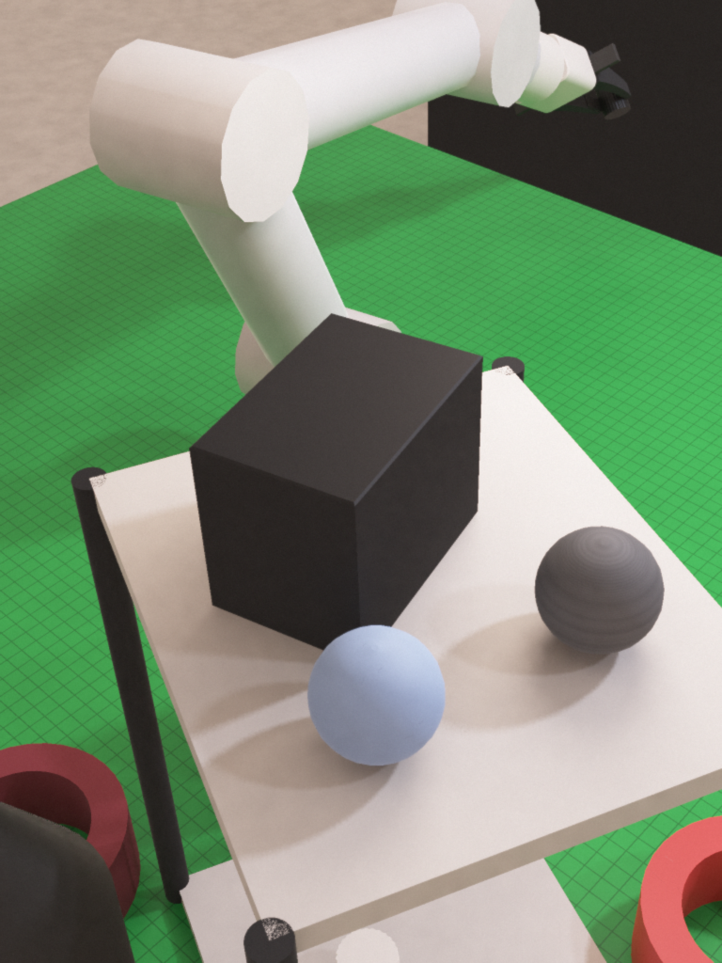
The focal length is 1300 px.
How far away from the viewer does the box at (339,480) sit? Reply in plain English.
The distance from the camera to the box at (339,480) is 15.9 in.
Please compute the straight-line distance between the box at (339,480) and the ball at (376,695). Reply in plain English.
Going straight from the box at (339,480) to the ball at (376,695) covers 2.7 in.
What's the camera's distance to pixel (718,797)? Reply in plain English.
Pixel (718,797) has a depth from the camera of 29.5 in.
What is the distance between the camera and the ball at (376,695)? Reply in plain English.
The distance between the lens and the ball at (376,695) is 15.1 in.
I'm wondering how far the cap at (612,104) is from pixel (718,797). Reply in plain English.
Pixel (718,797) and the cap at (612,104) sit about 27.9 in from each other.
Which is more close to camera, the cap at (612,104) or pixel (220,27)? Reply in plain English.
In the depth comparison of the cap at (612,104) and pixel (220,27), the closer one is the cap at (612,104).
How far is pixel (220,27) away from pixel (314,950)? Reply in plain English.
The estimated distance from pixel (314,950) to pixel (220,27) is 153.0 in.
